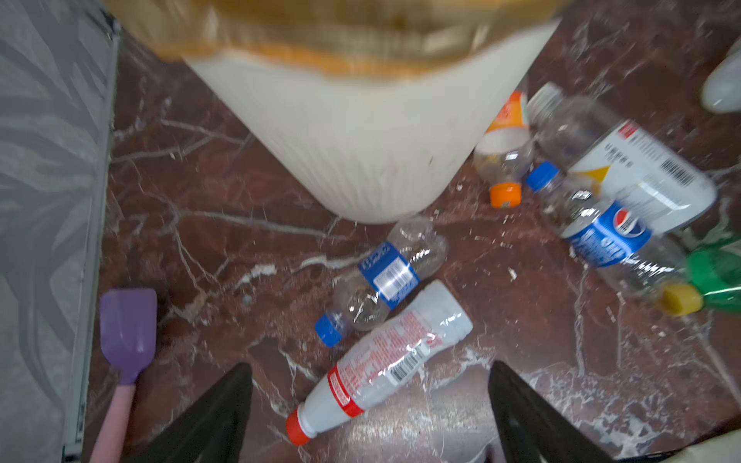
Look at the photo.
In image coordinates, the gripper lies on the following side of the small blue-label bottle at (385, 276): left.
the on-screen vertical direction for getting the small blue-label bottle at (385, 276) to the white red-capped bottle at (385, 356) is down
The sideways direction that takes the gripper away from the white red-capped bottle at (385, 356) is left.
